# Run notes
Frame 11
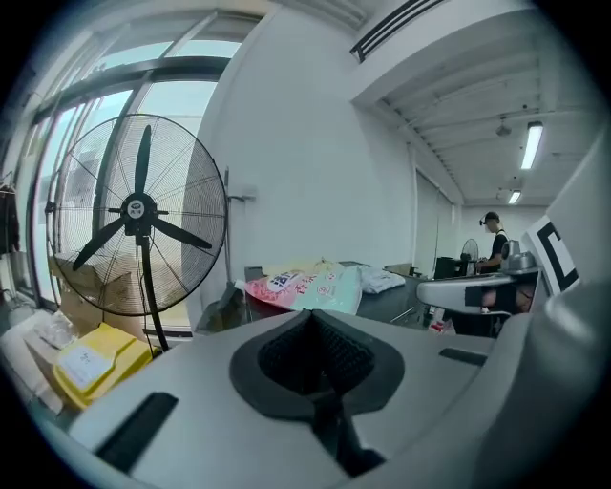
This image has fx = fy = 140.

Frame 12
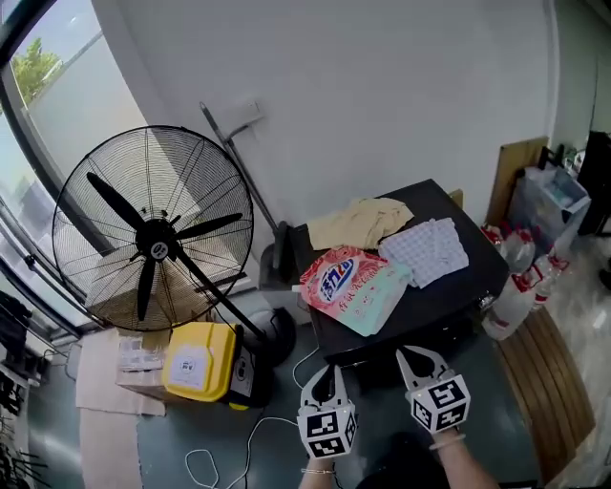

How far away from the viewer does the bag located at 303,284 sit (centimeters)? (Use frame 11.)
Approximately 27.1cm
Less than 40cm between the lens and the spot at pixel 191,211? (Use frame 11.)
No
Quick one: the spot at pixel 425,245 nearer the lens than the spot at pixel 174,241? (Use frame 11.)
No
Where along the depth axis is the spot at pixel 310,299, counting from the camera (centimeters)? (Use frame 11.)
Approximately 23.7cm
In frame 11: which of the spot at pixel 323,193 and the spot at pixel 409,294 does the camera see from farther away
The spot at pixel 323,193
